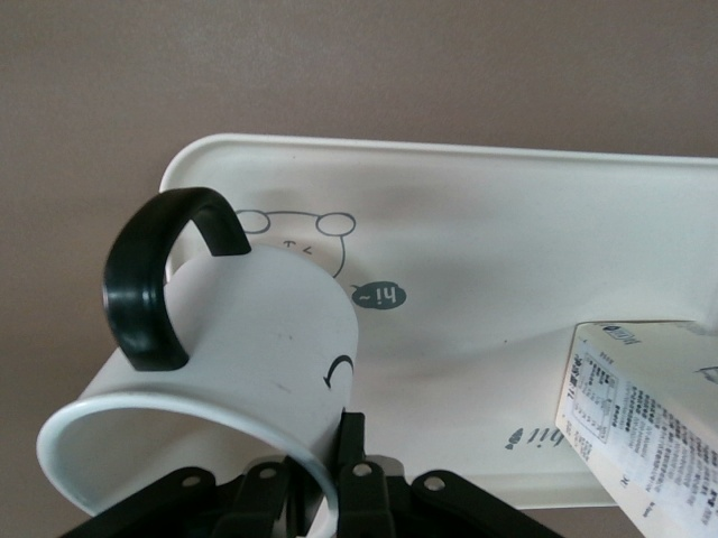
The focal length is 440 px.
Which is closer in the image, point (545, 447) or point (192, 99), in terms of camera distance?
point (192, 99)

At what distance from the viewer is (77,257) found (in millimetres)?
212

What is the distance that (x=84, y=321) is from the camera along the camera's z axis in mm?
224

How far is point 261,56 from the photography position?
0.616ft

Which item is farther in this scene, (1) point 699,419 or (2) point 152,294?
(1) point 699,419

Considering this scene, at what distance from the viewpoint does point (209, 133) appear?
0.198 m

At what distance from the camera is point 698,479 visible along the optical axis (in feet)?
0.559

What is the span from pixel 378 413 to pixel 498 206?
134 mm

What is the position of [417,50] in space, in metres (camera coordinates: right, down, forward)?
(0.025, -0.099, 0.191)

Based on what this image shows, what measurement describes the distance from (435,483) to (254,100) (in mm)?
170

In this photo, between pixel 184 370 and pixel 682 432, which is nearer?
pixel 184 370

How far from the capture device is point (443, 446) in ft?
0.871

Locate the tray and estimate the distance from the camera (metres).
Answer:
(482, 225), 0.218 metres

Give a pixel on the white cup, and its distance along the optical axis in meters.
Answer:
[241, 343], 0.129 meters

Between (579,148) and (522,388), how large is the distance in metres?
0.136

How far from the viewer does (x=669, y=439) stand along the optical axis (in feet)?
0.597

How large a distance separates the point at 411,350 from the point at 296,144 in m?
0.124

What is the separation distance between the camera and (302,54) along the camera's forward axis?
18.9 centimetres

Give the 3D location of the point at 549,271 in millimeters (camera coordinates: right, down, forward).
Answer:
(99, -1, 229)
